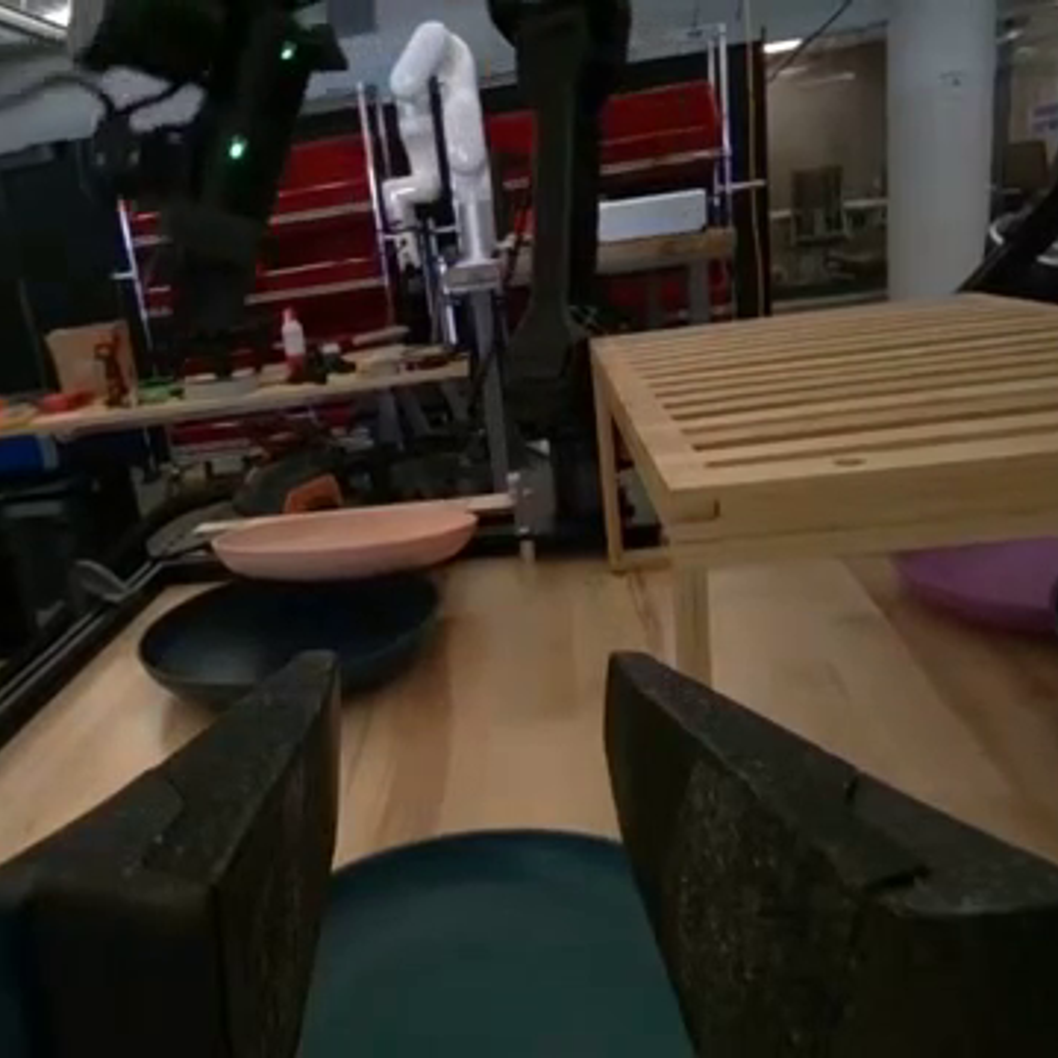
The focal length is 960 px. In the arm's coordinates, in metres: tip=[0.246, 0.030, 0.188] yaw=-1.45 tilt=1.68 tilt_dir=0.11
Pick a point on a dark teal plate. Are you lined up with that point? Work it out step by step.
Dark teal plate: at (492, 959)
Going straight down, the gripper lands: below the image
Offset right in the image ≈ -0.003 m
Offset up in the image ≈ 0.189 m
Image right, in the arm's axes = (cos(yaw), sin(yaw)) = (cos(-1.45), sin(-1.45)) = (0.121, -0.993)
Image up, in the arm's axes = (-sin(yaw), cos(yaw)) = (0.993, 0.121)
Move = offset right × image right + offset up × image up = -0.003 × (0.121, -0.993) + 0.189 × (0.993, 0.121) = (0.187, 0.026) m
Goal = tip + move = (0.246, 0.030) + (0.187, 0.026) = (0.433, 0.056) m
Length of the move = √(0.187² + 0.026²) = 0.189 m
Lined up (within 0.02 m)? 0.189 ≥ 0.02, so no
